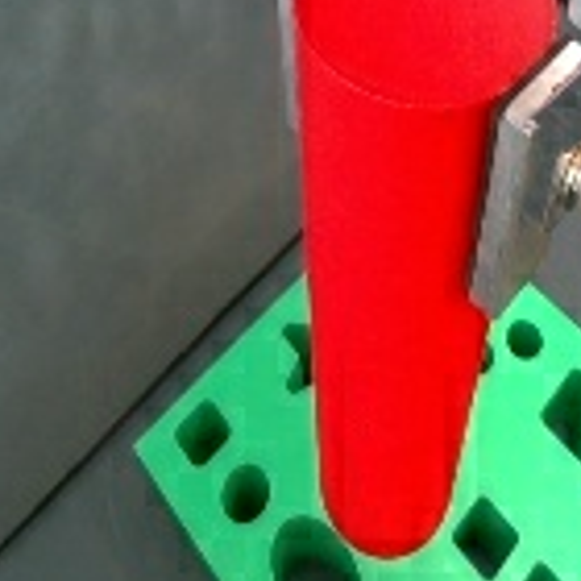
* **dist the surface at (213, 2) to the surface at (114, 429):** 0.221 metres.
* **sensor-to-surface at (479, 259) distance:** 0.134 metres.
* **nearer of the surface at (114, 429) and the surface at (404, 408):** The surface at (404, 408).
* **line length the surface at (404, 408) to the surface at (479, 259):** 0.045 metres.
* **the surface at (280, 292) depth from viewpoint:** 0.479 metres.
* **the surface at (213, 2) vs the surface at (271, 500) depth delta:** 0.083 metres.
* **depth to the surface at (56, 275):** 0.400 metres.
